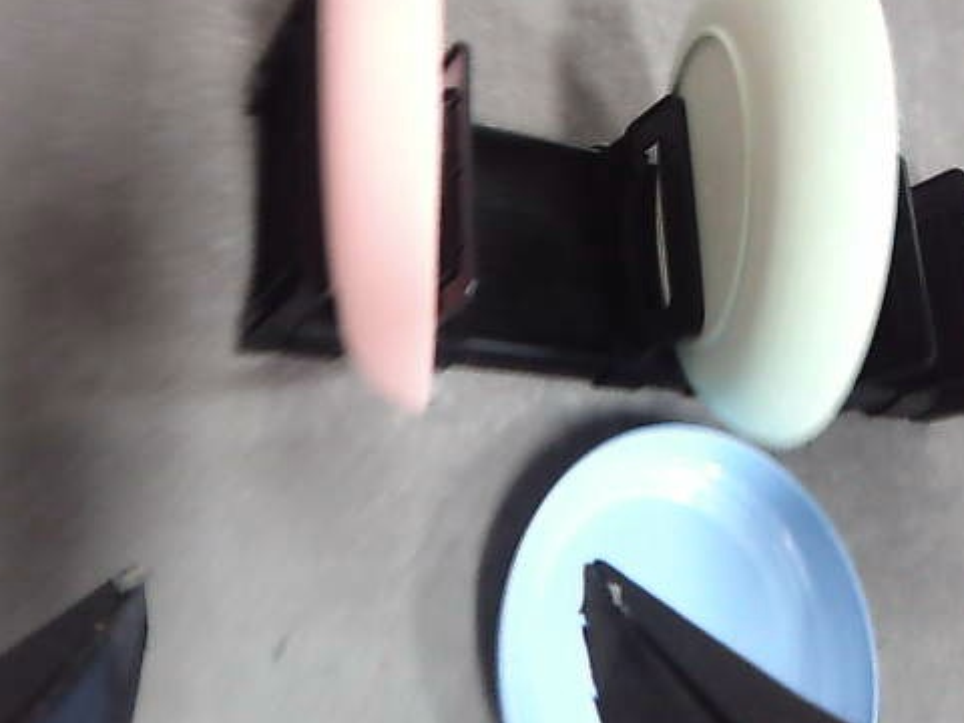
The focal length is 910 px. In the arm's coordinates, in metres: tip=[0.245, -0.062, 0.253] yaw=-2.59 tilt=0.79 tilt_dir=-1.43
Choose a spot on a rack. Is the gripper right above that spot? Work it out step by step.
Rack: at (553, 254)
Spot straight below the gripper: (130, 665)
Gap right in the picture ~ 0.179 m
Gap up in the picture ~ 0.186 m
Picture right, in the arm's axes = (cos(yaw), sin(yaw)) = (cos(-2.59), sin(-2.59)) = (-0.852, -0.524)
Picture up, in the arm's axes = (-sin(yaw), cos(yaw)) = (0.524, -0.852)
Move = gap right * picture right + gap up * picture up = 0.179 * (-0.852, -0.524) + 0.186 * (0.524, -0.852) = (-0.055, -0.252) m
Goal = tip + move = (0.245, -0.062) + (-0.055, -0.252) = (0.190, -0.314) m
Length of the move = sqrt((-0.055)**2 + (-0.252)**2) = 0.258 m
Lined up (within 0.02 m)? 0.258 >= 0.02, so no
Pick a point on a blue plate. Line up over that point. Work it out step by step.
Blue plate: at (693, 585)
Spot straight below the gripper: (130, 665)
Gap right in the picture ~ 0.251 m
Gap up in the picture ~ 0.037 m
Picture right, in the arm's axes = (cos(yaw), sin(yaw)) = (cos(-2.59), sin(-2.59)) = (-0.852, -0.524)
Picture up, in the arm's axes = (-sin(yaw), cos(yaw)) = (0.524, -0.852)
Move = gap right * picture right + gap up * picture up = 0.251 * (-0.852, -0.524) + 0.037 * (0.524, -0.852) = (-0.194, -0.163) m
Goal = tip + move = (0.245, -0.062) + (-0.194, -0.163) = (0.051, -0.225) m
Length of the move = sqrt((-0.194)**2 + (-0.163)**2) = 0.253 m
Lined up already (within 0.02 m)? 0.253 >= 0.02, so no
